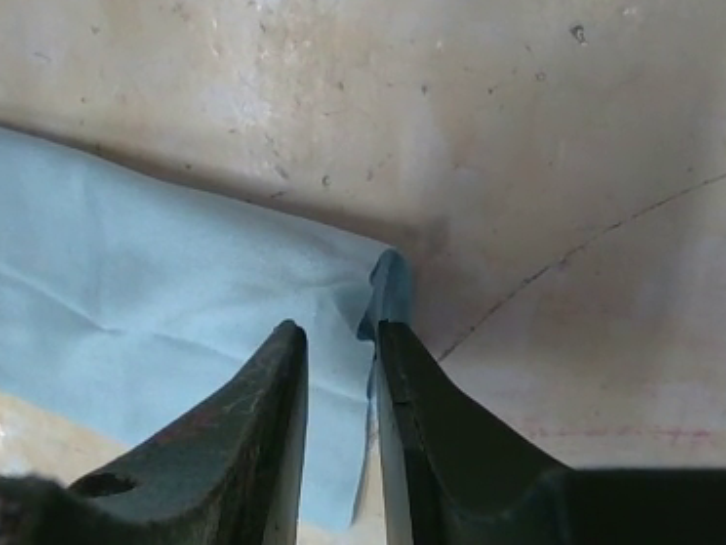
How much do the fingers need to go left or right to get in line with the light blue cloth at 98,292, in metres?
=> left: 0.06
